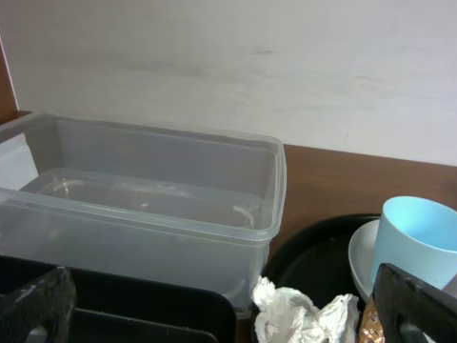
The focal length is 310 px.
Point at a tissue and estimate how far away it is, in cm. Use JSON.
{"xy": [290, 322], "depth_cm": 22.6}
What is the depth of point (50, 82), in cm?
63.9
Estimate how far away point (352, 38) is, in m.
0.518
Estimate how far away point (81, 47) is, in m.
0.594
